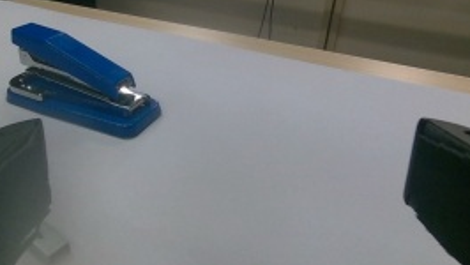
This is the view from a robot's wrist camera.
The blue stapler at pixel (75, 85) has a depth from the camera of 308 mm.
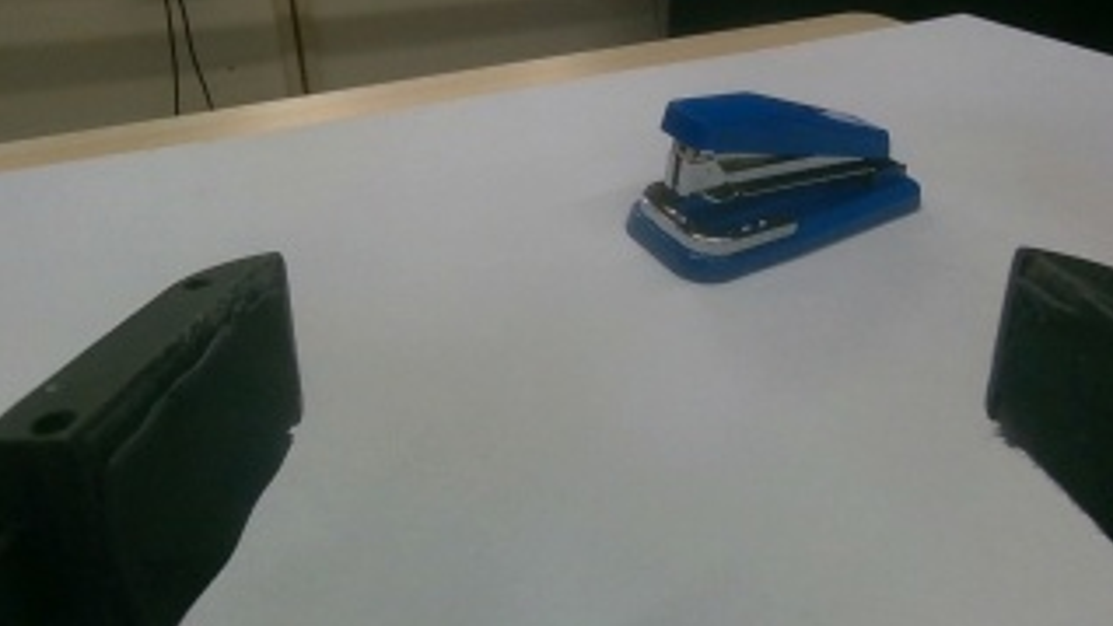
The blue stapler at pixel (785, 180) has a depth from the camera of 311 mm.
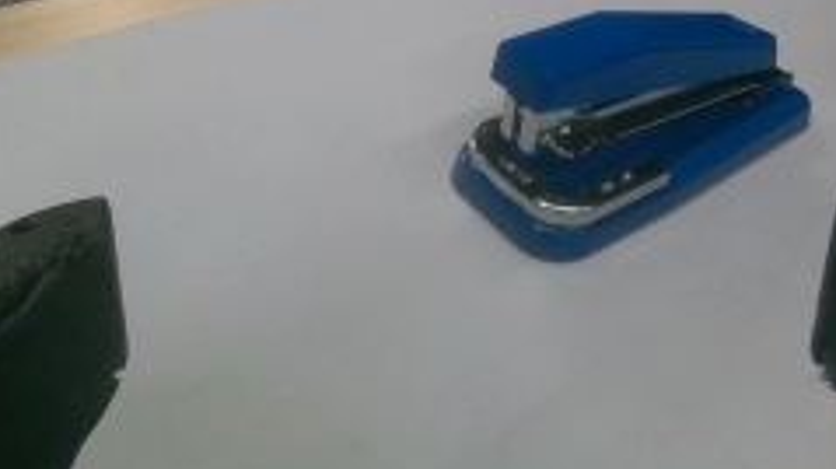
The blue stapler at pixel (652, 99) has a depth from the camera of 246 mm.
